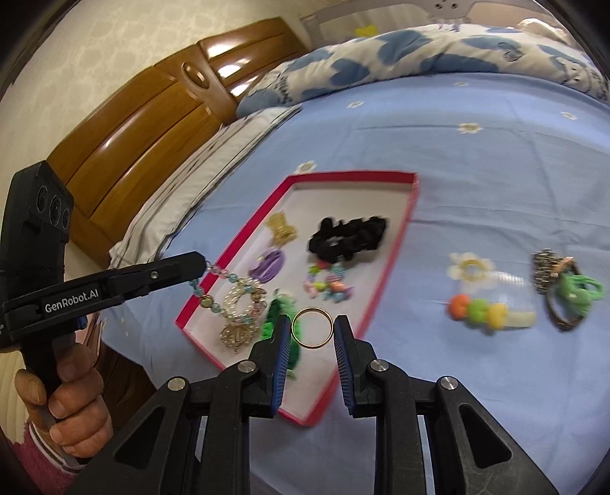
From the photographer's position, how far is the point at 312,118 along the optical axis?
0.599 meters

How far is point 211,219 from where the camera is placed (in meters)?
0.468

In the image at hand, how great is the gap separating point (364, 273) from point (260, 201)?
26.6 centimetres

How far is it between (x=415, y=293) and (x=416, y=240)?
64 mm

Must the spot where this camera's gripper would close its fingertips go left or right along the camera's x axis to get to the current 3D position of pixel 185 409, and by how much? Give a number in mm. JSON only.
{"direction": "left", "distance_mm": 42}

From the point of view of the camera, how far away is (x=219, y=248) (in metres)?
0.379

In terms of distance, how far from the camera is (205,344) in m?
0.251

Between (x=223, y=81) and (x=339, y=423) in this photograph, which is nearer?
(x=339, y=423)

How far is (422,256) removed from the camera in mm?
213

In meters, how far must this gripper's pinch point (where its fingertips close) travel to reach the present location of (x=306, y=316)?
0.098

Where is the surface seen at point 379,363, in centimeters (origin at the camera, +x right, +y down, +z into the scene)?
(2.6, 3.8, 7.9)

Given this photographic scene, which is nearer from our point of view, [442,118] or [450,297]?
[450,297]

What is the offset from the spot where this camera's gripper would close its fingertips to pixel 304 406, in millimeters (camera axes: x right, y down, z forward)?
(-6, 84, 39)

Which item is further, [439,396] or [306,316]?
[306,316]

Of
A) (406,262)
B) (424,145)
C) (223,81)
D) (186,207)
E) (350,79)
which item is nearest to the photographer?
(406,262)

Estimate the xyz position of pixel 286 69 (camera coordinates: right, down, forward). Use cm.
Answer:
(-9.8, -80.4, 73.8)

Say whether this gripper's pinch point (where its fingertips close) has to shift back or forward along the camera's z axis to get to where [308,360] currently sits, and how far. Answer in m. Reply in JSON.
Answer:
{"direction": "forward", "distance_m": 0.066}

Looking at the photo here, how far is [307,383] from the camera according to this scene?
0.181 meters

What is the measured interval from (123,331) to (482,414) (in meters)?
0.620

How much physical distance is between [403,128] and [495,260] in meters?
0.321

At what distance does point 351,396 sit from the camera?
70mm

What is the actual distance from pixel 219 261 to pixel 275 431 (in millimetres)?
223

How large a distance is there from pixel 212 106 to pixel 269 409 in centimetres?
120.5

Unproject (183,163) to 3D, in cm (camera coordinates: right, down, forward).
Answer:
(-50.8, -39.3, 78.7)

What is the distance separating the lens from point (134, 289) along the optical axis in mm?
102

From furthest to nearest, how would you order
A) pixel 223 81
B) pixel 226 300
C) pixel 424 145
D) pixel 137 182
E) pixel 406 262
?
pixel 223 81 → pixel 137 182 → pixel 424 145 → pixel 226 300 → pixel 406 262

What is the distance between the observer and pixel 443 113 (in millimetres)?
352
